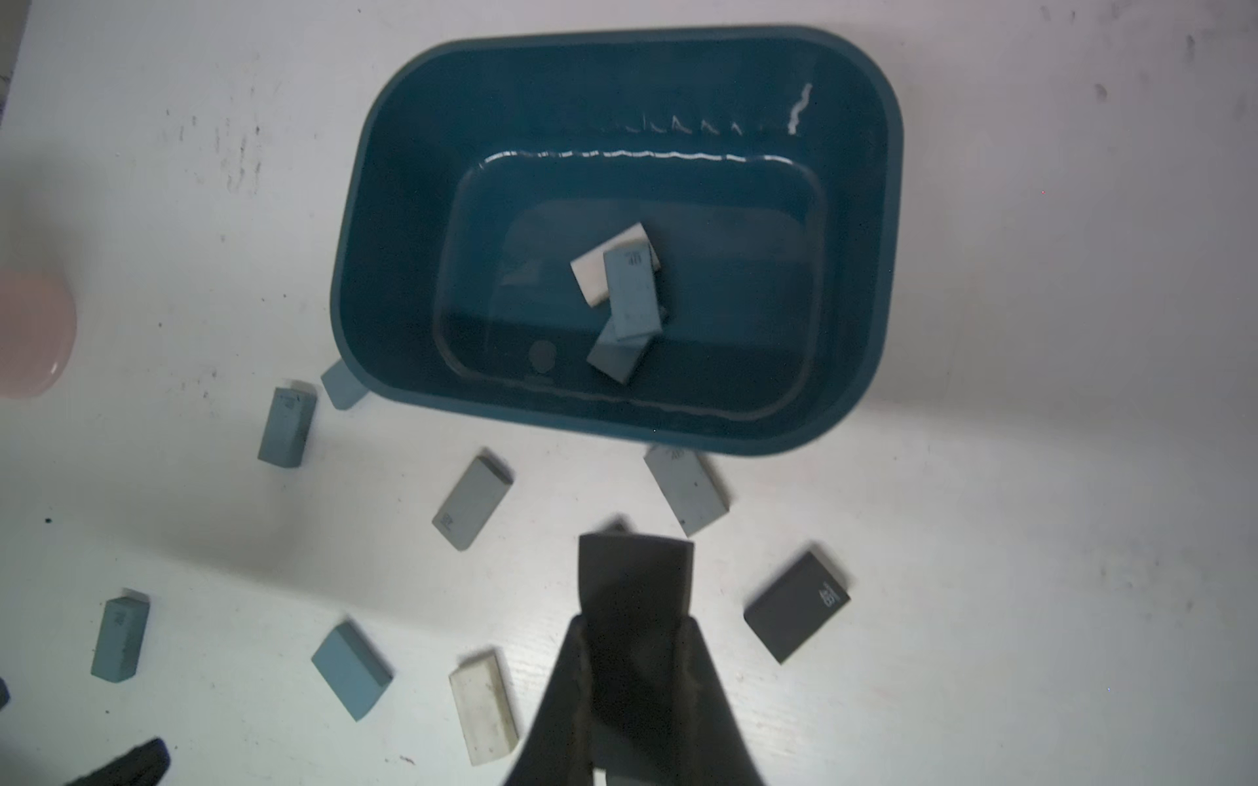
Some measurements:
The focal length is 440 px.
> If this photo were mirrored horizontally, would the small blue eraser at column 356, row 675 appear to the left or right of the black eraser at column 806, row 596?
right
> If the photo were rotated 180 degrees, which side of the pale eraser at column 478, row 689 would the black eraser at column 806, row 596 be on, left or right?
left
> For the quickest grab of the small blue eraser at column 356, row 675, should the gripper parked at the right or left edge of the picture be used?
left
